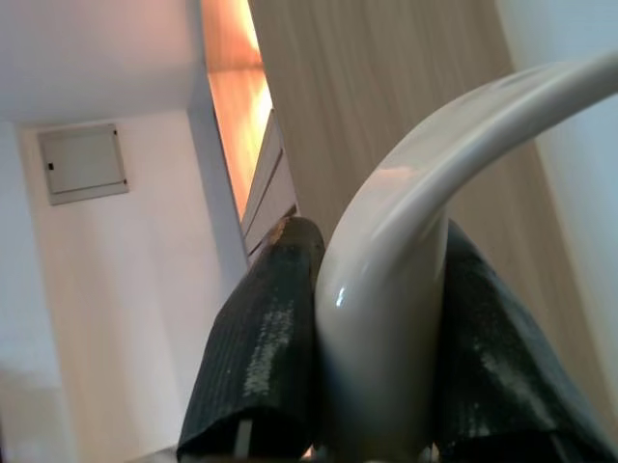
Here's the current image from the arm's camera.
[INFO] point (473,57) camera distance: 0.793 m
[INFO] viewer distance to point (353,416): 0.061 m
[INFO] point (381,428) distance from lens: 0.061 m
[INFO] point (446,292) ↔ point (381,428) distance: 0.024 m
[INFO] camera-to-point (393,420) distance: 0.061 m
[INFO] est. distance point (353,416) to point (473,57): 0.885 m
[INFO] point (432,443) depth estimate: 0.060 m
